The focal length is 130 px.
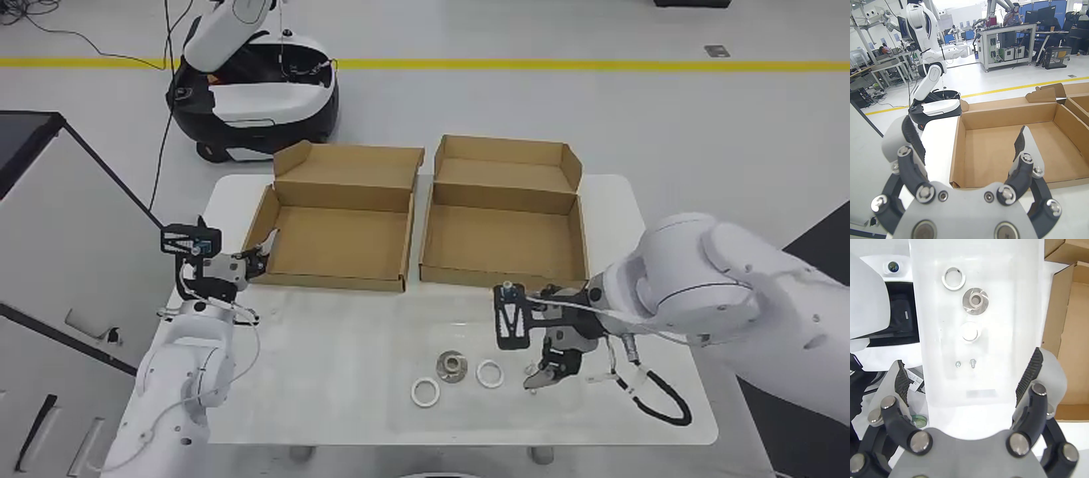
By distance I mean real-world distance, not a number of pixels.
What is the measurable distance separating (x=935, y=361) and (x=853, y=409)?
0.675 metres

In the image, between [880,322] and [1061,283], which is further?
[880,322]

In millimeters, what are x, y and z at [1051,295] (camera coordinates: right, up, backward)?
(180, 141, -275)

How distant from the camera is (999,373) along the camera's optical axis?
1.063 feet

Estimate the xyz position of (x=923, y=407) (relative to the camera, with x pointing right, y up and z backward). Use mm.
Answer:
(-423, -439, -1188)

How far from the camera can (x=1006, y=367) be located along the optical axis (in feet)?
1.050

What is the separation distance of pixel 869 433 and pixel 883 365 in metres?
0.780

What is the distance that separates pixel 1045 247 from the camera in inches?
9.65

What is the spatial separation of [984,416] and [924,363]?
22.9 centimetres

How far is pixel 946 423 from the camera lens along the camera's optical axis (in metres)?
0.360

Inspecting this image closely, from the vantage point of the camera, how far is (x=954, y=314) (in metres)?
0.287

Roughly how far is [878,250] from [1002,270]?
1080 millimetres

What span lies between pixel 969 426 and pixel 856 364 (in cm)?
75.0

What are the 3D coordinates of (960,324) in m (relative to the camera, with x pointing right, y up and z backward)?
(-0.023, 0.075, -0.293)

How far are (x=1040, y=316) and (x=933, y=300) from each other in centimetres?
24.3

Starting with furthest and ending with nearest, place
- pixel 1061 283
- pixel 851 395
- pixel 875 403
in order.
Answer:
pixel 851 395, pixel 1061 283, pixel 875 403

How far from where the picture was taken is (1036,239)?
0.660 ft

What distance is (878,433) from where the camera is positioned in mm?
77

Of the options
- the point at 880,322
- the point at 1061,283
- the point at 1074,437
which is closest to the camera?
the point at 1061,283

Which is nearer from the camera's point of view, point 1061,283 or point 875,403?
point 875,403

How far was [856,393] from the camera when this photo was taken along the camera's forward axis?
27.59 inches

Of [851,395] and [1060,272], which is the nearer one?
[1060,272]

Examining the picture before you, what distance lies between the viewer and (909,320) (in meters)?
0.642
